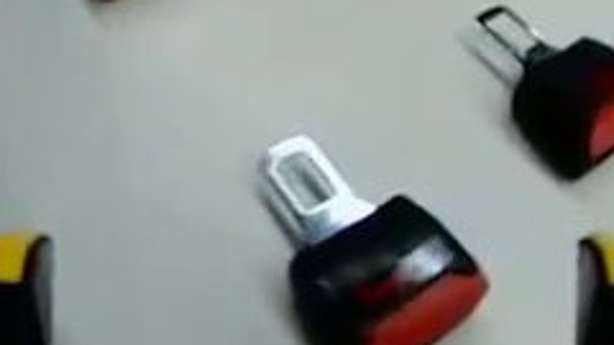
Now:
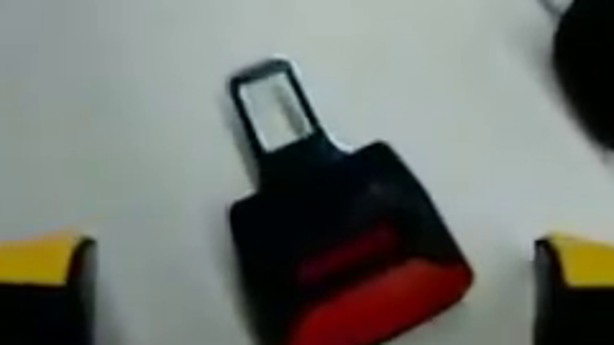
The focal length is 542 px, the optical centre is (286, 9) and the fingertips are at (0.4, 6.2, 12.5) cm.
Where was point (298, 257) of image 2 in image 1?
[357, 287]
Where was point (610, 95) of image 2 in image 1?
[563, 138]
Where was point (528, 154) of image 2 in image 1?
[505, 193]
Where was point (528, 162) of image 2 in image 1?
[506, 199]
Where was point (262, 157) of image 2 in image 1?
[301, 219]
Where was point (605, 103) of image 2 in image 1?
[560, 144]
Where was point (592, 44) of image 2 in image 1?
[543, 100]
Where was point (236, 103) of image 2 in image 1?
[267, 178]
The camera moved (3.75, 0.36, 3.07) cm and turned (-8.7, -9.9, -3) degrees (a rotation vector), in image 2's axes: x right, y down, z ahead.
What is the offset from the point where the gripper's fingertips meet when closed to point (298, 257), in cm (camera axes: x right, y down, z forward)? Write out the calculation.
Match in image 1: (357, 287)
Lens distortion: significant, but it mostly cancels in the depth
Corrected for the turn = (357, 287) rotated by (8.7, 9.9, 3) degrees = (435, 203)
Parallax in x = 435 - 298 = 137 px
Pixels from centre = 435 - 286 = 149 px
Depth = (focal length * move right - pixels from centre * move ahead) / parallax = (542 * 3.75 - 149 * 3.07) / 137 = (2032.5 - 457.43) / 137 = 1575.07 / 137 = 11.5 cm
Right of the camera ~ 0.3 cm
Down from the camera ~ 5.7 cm
From the fingertips = (right, down, depth) - fingertips = (0.3, 5.7, 11.5) - (0.4, 6.2, 12.5) = (-0.1, -0.5, -1.0) cm
Between the fingers? yes
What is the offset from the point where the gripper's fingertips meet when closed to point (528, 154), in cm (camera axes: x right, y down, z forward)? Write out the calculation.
Match in image 1: (505, 193)
Lens distortion: significant, but it mostly cancels in the depth
Corrected for the turn = (505, 193) rotated by (8.7, 9.9, 3) degrees = (602, 131)
Parallax in x = 602 - 528 = 74 px
Pixels from centre = 602 - 286 = 316 px
Depth = (focal length * move right - pixels from centre * move ahead) / parallax = (542 * 3.75 - 316 * 3.07) / 74 = (2032.5 - 970.12) / 74 = 1062.38 / 74 = 14.4 cm
Right of the camera ~ 7.0 cm
Down from the camera ~ 4.2 cm
From the fingertips = (right, down, depth) - fingertips = (7.0, 4.2, 14.4) - (0.4, 6.2, 12.5) = (6.6, -2.0, 1.9) cm
Between the fingers? no
